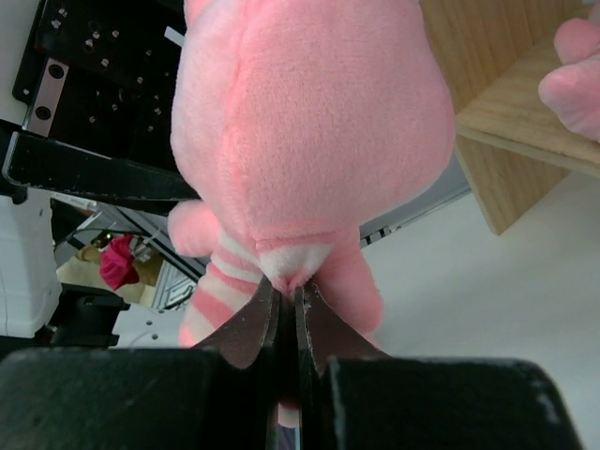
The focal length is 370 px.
Operator: Quick one: depth of the point at [562, 240]?
Robot: 47 cm
Operator: What is the distance between the camera and the point at [265, 354]?
Robot: 7 cm
Operator: What's the spatial distance between the point at [192, 77] and the point at [562, 240]?
Robot: 52 cm
Operator: What's the camera depth reading for the point at [450, 292]?
Robot: 52 cm
Operator: camera to the point at [411, 145] distance pls
Robot: 11 cm
